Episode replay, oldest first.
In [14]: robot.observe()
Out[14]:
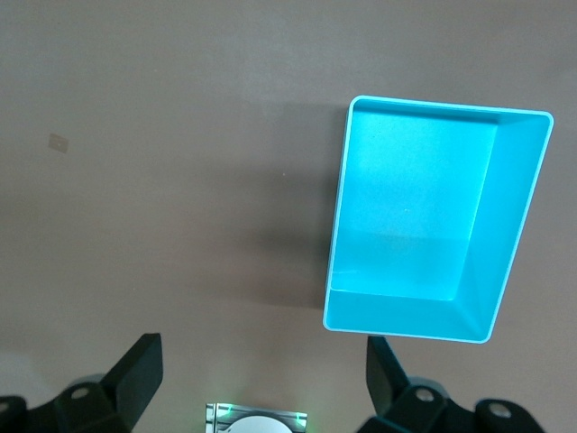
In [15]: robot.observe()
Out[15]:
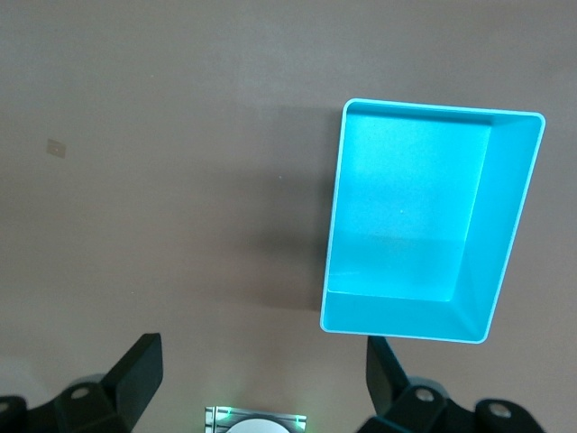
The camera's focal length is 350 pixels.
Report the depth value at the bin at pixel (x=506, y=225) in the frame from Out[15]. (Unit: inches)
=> 18.1
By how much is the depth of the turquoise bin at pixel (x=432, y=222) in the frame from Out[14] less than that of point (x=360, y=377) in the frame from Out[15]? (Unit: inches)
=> 3.7
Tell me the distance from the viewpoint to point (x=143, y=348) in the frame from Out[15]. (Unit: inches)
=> 5.3
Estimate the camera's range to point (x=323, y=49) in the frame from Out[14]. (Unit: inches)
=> 19.0
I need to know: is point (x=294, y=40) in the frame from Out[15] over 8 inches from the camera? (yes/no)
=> Yes
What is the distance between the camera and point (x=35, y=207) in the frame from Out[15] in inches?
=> 22.5
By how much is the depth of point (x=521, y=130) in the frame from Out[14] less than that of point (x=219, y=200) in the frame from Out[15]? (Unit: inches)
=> 4.1
